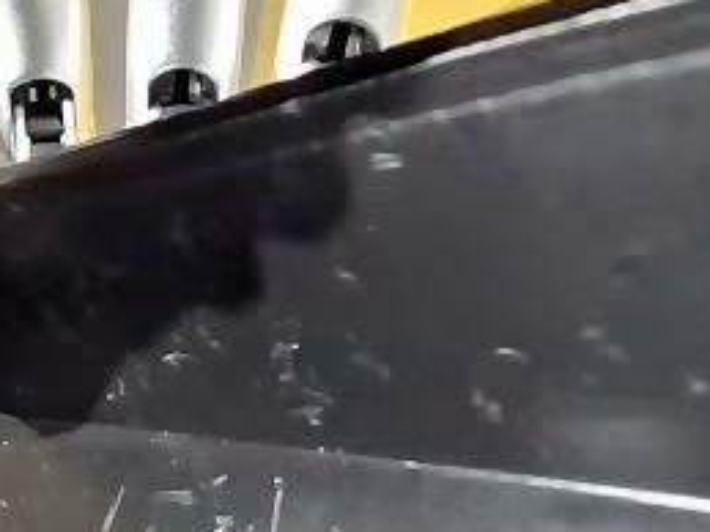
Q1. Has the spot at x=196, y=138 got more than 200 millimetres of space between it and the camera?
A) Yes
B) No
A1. B)

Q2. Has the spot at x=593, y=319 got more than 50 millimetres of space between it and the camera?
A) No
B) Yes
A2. B)

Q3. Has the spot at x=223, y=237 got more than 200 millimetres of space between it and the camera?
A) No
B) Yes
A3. A)

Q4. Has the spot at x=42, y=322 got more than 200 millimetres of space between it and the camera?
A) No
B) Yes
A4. A)

